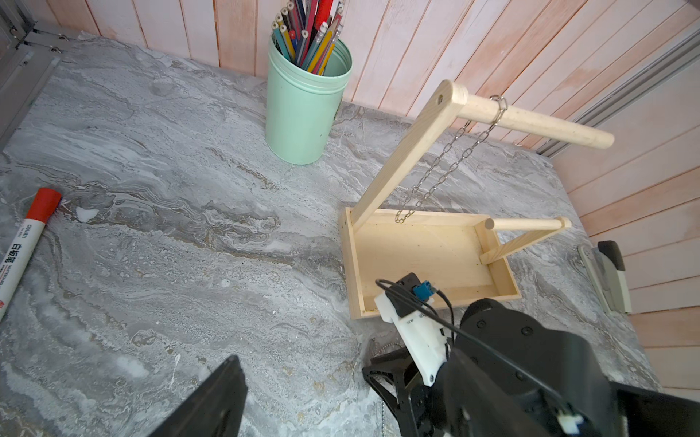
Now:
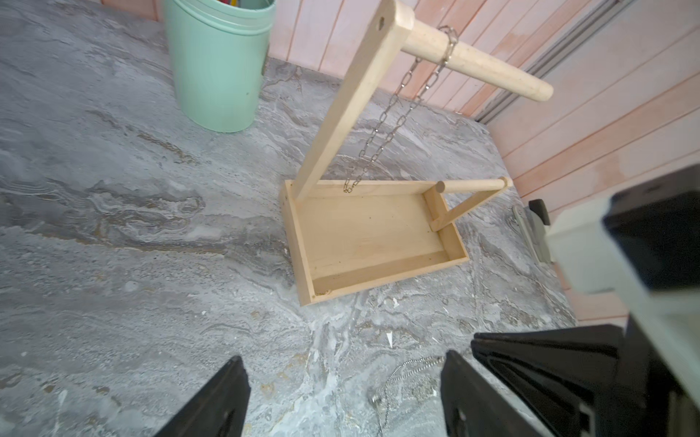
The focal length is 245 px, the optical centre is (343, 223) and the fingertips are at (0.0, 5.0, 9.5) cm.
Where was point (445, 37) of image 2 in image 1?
[495, 105]
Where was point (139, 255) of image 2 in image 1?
[232, 259]
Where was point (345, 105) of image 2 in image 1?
[406, 154]
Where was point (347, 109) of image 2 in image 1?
[407, 157]
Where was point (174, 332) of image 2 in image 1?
[252, 324]
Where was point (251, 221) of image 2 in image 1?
[315, 239]
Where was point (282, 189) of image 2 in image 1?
[341, 215]
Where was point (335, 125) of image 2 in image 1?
[396, 169]
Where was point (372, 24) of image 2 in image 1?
[432, 99]
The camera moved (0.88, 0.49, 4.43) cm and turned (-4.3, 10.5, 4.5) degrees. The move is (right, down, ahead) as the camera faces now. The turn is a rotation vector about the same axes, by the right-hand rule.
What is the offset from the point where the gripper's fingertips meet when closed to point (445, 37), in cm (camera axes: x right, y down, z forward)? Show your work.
Match in image 1: (495, 105)
Lens distortion: small
With the camera's turn undone = (495, 105) rotated by (4.3, -10.5, -4.5) degrees = (434, 84)
Parallax in y = 84 − 37 = 47 px
Pixels from centre = 84 − 223 = -139 px
Depth = (focal length × move down − pixels from centre × move ahead) ÷ parallax = (245 × 0.49 − (-139) × 4.43) ÷ 47 = (120.05 − (-615.77)) ÷ 47 = 735.82 ÷ 47 = 15.7 cm
Right of the camera ≈ 6.5 cm
Down from the camera ≈ -11.2 cm
From the fingertips = (right, down, depth) − fingertips = (6.5, -11.2, 15.7) − (0.0, 5.0, 9.5) = (6.5, -16.2, 6.2) cm
Between the fingers? no
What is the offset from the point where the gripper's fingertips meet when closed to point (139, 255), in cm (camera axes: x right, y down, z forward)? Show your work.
Match in image 1: (232, 259)
Lens distortion: small
With the camera's turn undone = (232, 259) rotated by (4.3, -10.5, -4.5) degrees = (177, 255)
Parallax in x = 177 − 139 = 38 px
Pixels from centre = 177 − 343 = -166 px
Depth = (focal length × move right − pixels from centre × move ahead) ÷ parallax = (245 × 0.88 − (-166) × 4.43) ÷ 38 = (215.6 − (-735.38)) ÷ 38 = 950.98 ÷ 38 = 25.0 cm
Right of the camera ≈ -20.9 cm
Down from the camera ≈ 3.0 cm
From the fingertips = (right, down, depth) − fingertips = (-20.9, 3.0, 25.0) − (0.0, 5.0, 9.5) = (-20.9, -2.0, 15.5) cm
Between the fingers? no
